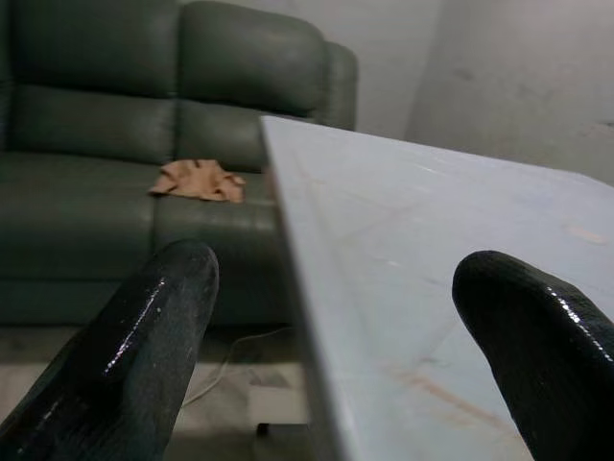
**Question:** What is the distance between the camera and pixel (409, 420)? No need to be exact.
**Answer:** 18 cm

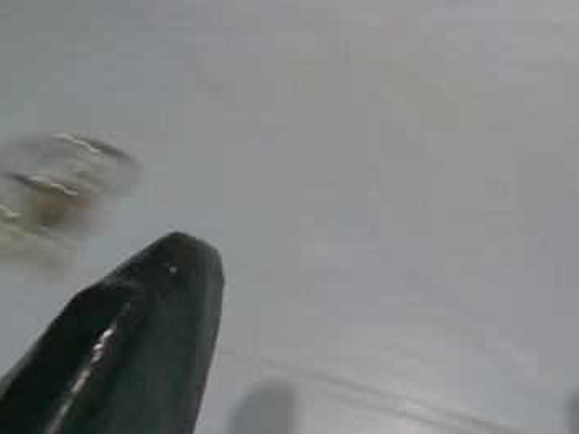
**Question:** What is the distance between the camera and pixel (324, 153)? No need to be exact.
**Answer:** 31 cm

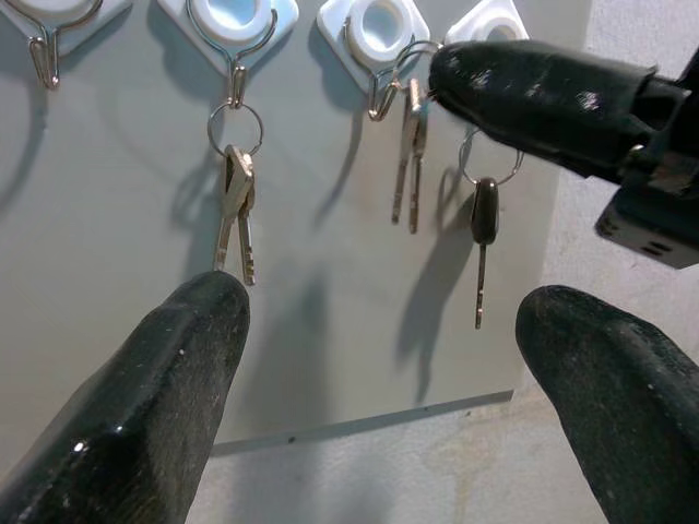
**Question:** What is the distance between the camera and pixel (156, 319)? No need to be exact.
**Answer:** 7 cm

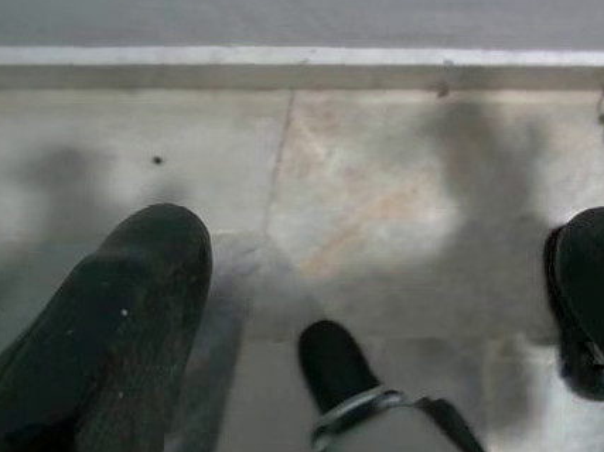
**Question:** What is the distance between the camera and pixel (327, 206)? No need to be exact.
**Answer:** 67 cm

